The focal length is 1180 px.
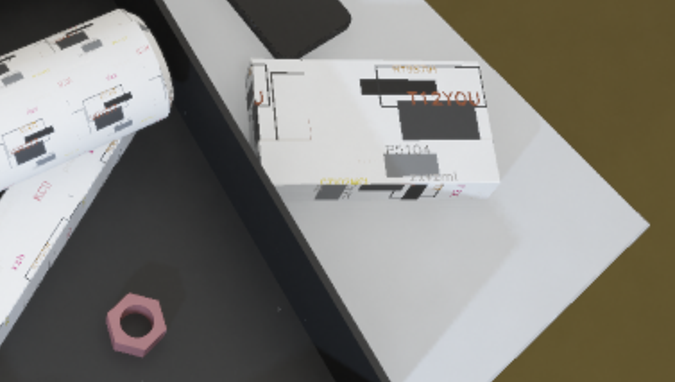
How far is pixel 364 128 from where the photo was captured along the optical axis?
31.38 inches

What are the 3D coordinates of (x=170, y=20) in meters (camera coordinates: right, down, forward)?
(-0.106, -0.108, 0.744)

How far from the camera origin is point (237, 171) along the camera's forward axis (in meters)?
0.747

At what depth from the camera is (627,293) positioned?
1832 mm

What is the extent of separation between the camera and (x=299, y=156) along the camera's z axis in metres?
0.778

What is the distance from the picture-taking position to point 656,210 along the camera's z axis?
190.2cm

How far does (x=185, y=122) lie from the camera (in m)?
0.798

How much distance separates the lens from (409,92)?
0.816 metres

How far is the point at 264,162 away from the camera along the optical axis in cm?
77.1

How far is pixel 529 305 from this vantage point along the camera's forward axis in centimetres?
80.6
